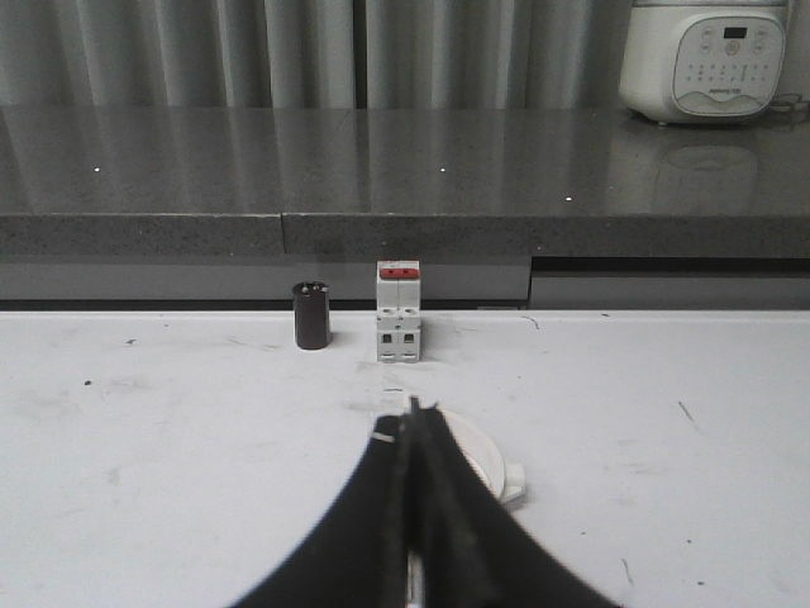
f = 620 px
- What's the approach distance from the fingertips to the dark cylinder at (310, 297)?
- I'd say 37.7cm.
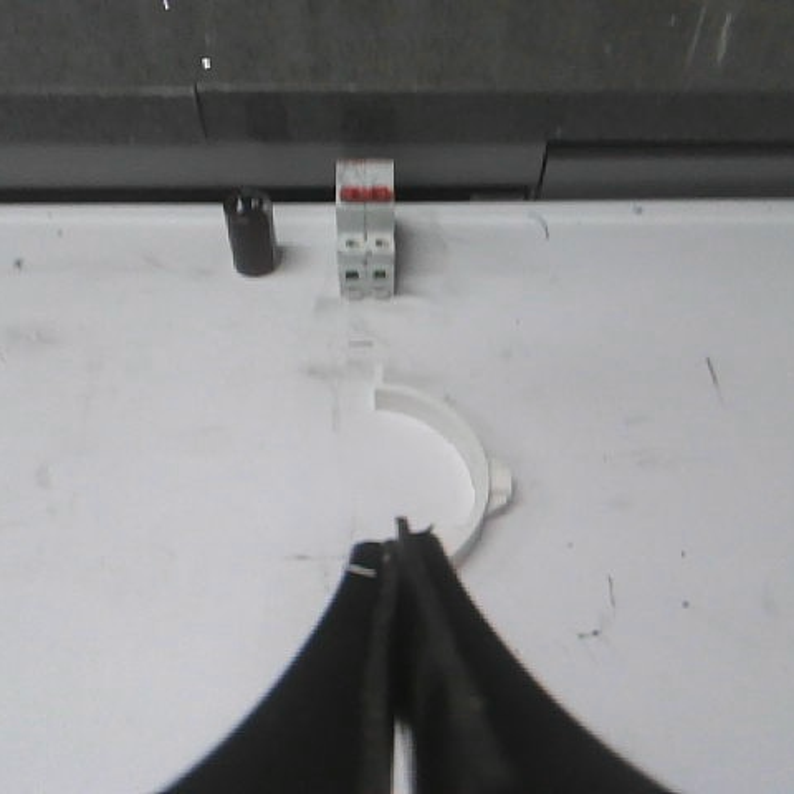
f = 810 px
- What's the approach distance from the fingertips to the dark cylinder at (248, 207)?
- I'd say 40.8cm.
